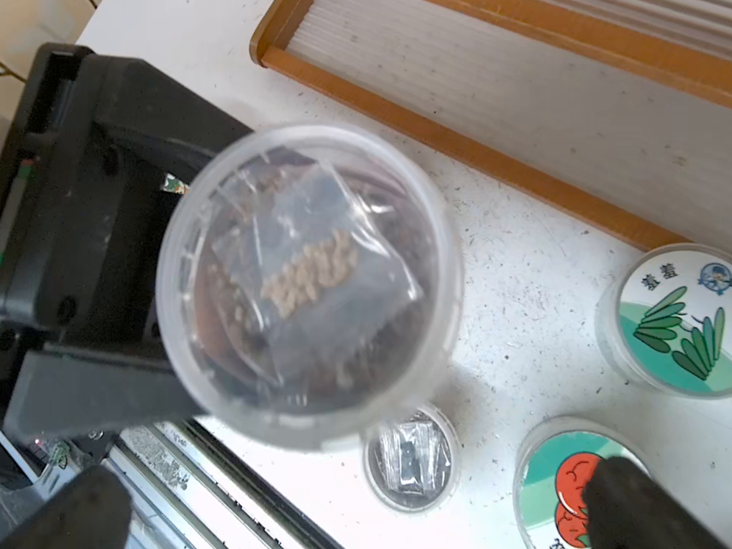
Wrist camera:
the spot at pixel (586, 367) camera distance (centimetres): 38.7
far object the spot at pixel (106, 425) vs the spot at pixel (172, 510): spot at pixel (172, 510)
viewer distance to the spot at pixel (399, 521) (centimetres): 40.7
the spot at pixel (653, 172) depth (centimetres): 39.5
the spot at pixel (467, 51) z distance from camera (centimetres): 45.5
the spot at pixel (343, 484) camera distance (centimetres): 42.3
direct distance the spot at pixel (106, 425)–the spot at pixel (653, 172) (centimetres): 41.2
